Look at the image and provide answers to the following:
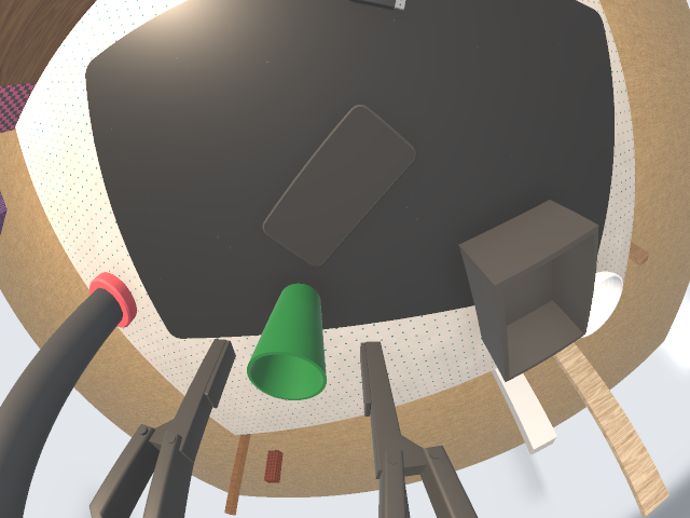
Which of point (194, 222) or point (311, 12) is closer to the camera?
point (311, 12)

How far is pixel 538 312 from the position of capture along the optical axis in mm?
321

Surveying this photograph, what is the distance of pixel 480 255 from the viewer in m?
0.246

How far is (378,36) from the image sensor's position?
0.598 feet

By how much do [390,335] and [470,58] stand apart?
0.333 meters

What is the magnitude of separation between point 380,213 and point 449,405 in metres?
2.234

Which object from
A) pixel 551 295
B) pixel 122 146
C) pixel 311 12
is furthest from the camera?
pixel 551 295

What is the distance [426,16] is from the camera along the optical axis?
6.71 inches

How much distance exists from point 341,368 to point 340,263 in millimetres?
173

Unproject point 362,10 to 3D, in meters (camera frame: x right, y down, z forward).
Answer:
(0.016, -0.224, 0.169)

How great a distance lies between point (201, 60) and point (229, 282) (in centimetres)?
24.4

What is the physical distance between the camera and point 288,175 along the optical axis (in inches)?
9.53

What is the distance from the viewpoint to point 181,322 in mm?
323

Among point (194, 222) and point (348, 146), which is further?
point (194, 222)

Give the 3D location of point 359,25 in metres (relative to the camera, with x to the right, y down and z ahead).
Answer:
(0.013, -0.209, 0.177)

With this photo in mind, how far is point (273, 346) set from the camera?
0.197 m

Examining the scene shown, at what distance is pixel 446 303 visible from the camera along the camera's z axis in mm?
316
